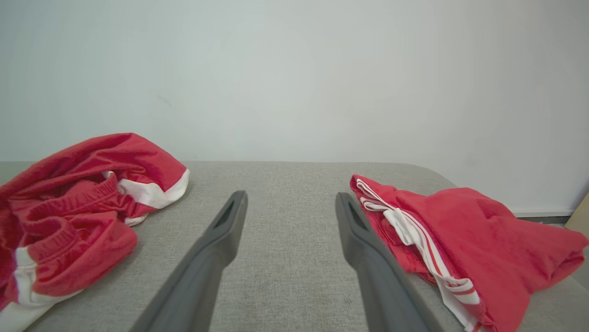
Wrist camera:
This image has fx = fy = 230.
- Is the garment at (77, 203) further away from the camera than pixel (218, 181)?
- No
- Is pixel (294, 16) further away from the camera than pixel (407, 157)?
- No
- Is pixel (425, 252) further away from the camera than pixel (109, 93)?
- No
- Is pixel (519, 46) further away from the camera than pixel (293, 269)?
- Yes
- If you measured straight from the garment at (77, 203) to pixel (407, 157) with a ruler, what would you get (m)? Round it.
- That's roughly 0.69 meters.
